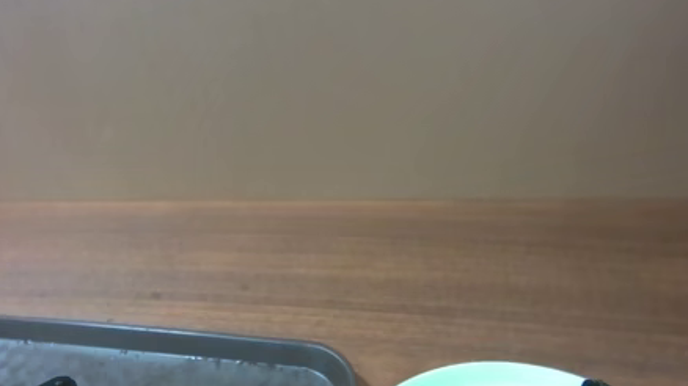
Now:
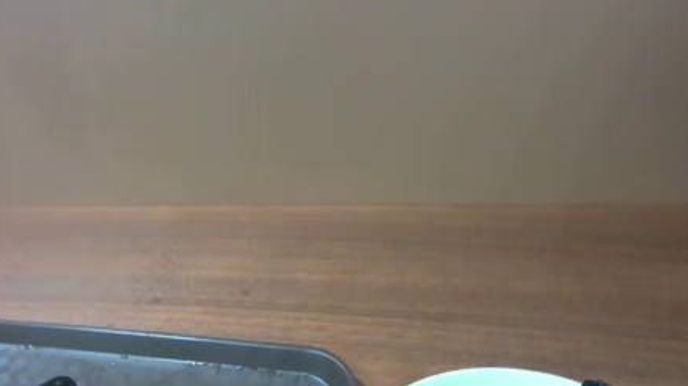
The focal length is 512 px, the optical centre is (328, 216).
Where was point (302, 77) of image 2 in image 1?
[302, 71]
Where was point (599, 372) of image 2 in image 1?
[599, 367]
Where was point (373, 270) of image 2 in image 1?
[373, 265]
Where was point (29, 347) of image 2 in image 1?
[28, 342]
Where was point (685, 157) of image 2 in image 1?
[686, 151]
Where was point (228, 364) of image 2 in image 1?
[227, 359]
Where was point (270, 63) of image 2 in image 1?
[270, 57]
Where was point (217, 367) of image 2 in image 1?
[216, 362]
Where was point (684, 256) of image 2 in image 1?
[685, 250]
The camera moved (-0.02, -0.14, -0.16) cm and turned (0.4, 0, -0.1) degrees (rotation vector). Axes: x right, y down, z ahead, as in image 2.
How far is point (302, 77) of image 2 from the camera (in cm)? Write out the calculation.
In image 1: (302, 71)
Lens distortion: small
Corrected for the turn = (302, 71) rotated by (-0.4, 0, 0.1) degrees = (302, 75)
Disparity in y = 75 - 77 = -2 px, too small to triangulate
Estimated depth ≈ 58.6 cm
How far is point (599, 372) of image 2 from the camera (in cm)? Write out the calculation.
In image 1: (599, 367)
Lens distortion: small
Corrected for the turn = (599, 367) rotated by (-0.4, 0, 0.1) degrees = (599, 371)
Disparity in y = 371 - 372 = -1 px, too small to triangulate
Estimated depth ≈ 34.8 cm
